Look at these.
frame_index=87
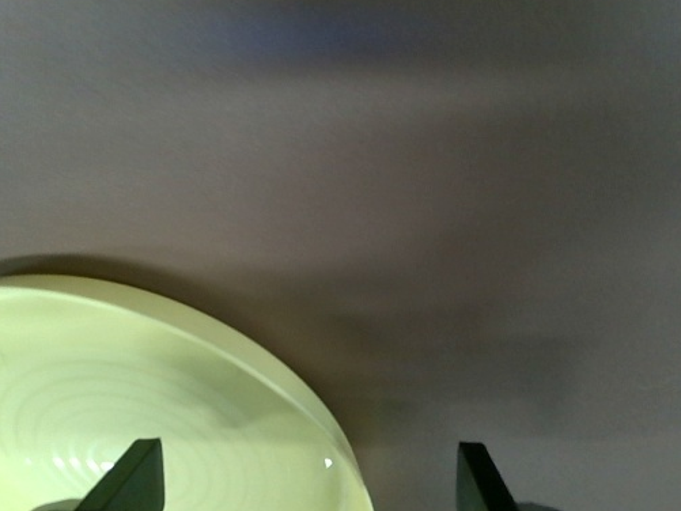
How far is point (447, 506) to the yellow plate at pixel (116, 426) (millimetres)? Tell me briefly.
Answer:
Best guess: 119 millimetres.
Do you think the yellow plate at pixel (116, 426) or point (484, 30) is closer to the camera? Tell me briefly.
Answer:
Point (484, 30), it seems.
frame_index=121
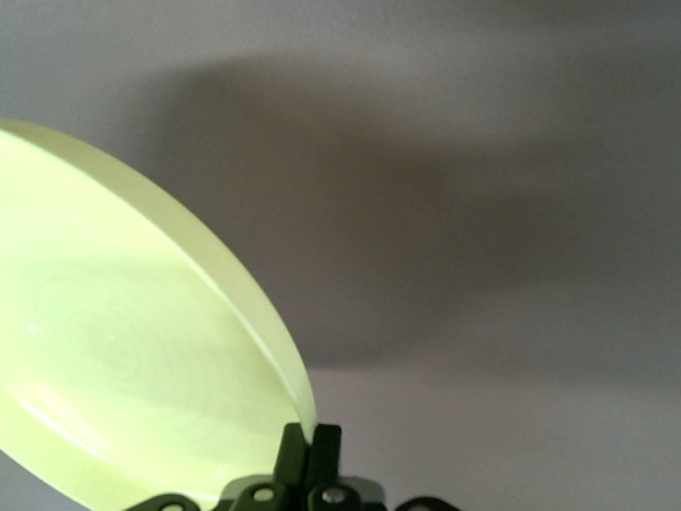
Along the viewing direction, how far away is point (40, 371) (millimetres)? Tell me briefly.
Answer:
It's roughly 205 millimetres from the lens.
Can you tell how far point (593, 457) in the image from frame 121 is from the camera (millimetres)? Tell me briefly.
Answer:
It's 306 millimetres away.
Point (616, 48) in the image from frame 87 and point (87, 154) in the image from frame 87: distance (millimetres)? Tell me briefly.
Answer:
About 124 millimetres apart.
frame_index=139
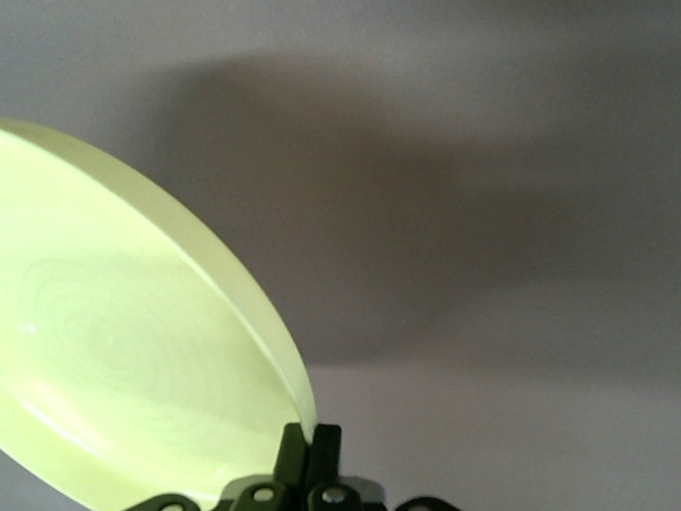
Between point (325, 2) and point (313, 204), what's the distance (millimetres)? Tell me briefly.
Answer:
Looks like 96 millimetres.
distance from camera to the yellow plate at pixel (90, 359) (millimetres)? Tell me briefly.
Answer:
192 millimetres, roughly.
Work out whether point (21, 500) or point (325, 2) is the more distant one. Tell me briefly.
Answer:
I think point (21, 500).
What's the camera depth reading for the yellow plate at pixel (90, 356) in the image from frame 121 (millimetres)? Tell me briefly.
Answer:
The depth is 190 millimetres.
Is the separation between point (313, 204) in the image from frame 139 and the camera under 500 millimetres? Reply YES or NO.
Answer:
YES
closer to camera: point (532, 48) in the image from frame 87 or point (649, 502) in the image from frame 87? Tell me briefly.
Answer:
Point (532, 48) in the image from frame 87 is closer.
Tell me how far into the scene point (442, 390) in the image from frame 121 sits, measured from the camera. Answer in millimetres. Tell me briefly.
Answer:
I'd say 313 millimetres.
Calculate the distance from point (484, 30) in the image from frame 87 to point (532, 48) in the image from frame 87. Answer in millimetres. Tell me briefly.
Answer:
Approximately 11 millimetres.
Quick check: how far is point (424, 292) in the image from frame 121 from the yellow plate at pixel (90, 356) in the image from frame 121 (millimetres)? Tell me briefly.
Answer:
163 millimetres
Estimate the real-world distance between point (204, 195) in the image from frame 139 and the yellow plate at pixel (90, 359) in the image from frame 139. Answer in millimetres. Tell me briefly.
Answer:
I'd say 123 millimetres.
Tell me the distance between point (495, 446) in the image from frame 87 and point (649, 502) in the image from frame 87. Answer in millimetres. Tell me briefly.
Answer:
Somewhere around 57 millimetres.
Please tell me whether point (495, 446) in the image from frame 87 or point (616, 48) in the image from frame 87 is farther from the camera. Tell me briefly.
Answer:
Farther: point (495, 446) in the image from frame 87
